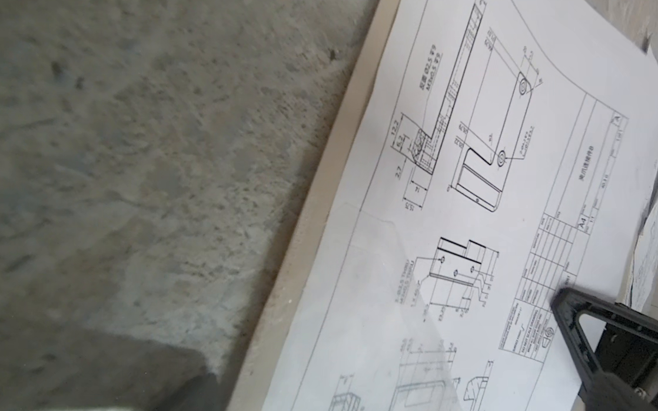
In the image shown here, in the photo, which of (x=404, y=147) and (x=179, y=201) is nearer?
(x=179, y=201)

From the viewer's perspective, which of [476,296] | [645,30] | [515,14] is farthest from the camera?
[645,30]

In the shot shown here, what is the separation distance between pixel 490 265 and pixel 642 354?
0.13 metres

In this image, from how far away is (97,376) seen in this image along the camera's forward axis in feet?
0.29

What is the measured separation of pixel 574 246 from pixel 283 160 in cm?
21.9

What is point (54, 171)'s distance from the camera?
7.8cm

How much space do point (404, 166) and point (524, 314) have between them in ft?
0.46

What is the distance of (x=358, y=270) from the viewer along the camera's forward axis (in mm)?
129

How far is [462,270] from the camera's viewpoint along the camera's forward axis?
169 millimetres

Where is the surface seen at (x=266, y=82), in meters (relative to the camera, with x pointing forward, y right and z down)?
(0.096, -0.014, -0.027)

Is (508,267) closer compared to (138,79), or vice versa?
(138,79)

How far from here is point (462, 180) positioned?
0.508ft

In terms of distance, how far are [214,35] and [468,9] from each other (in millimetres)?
96

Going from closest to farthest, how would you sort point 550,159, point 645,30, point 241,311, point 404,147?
point 241,311
point 404,147
point 550,159
point 645,30

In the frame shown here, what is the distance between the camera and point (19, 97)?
0.238 ft

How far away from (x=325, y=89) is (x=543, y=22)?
0.449 ft

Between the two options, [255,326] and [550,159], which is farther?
[550,159]

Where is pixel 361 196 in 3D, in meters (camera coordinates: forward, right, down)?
(0.122, 0.011, -0.003)

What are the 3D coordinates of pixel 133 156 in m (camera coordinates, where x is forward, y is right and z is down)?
(0.084, -0.036, -0.009)

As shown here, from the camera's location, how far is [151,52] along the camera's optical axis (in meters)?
0.08

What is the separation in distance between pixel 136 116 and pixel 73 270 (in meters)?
0.03

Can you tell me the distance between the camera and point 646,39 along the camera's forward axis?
315mm

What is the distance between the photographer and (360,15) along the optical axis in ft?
0.35
